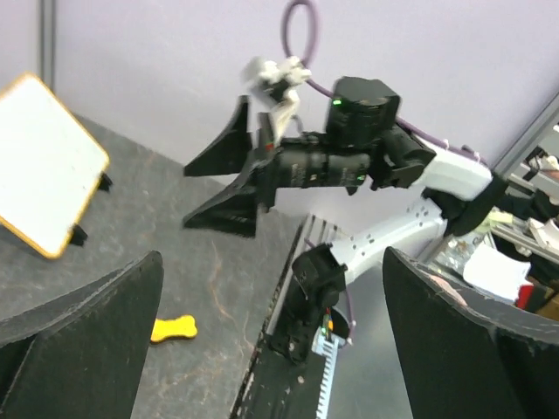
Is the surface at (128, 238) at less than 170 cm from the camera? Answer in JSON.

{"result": true}

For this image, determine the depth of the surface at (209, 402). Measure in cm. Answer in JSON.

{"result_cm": 51.3}

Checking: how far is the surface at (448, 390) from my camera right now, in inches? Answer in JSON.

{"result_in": 3.6}

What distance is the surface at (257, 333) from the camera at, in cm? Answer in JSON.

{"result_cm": 62.5}

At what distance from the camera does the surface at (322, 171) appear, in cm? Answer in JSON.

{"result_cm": 41.0}

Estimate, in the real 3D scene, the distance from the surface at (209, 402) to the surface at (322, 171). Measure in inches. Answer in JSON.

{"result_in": 13.9}

